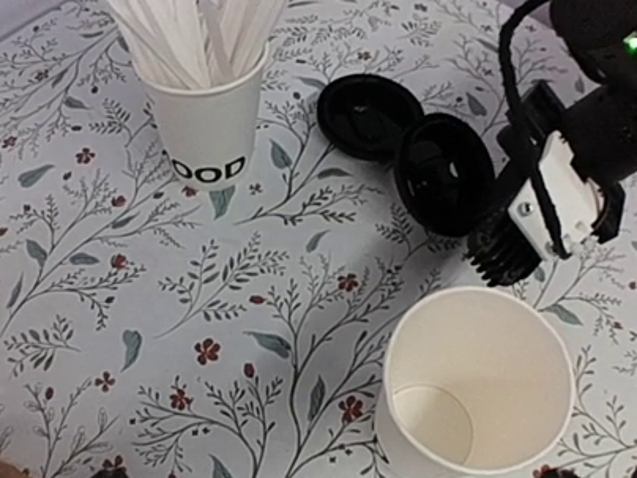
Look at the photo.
Quick one: the takeout coffee cup located at [480, 382] or the black round lid located at [451, 174], which is farther out from the camera? -> the black round lid
in the picture how much farther away the spot at [259, 142] is than the spot at [104, 272]
In centimeters, please. -> approx. 7.6 centimetres
How far is the spot at [96, 450] from me, looking through this camera? In centimeters, please. -> approx. 28.6 centimetres
How far from the camera would you say the spot at [528, 349] is? In centimeters, please. -> approx. 24.7 centimetres
How far off is the spot at [96, 450] from the takeout coffee cup located at [480, 382]? In centimeters, please. -> approx. 22.9 centimetres
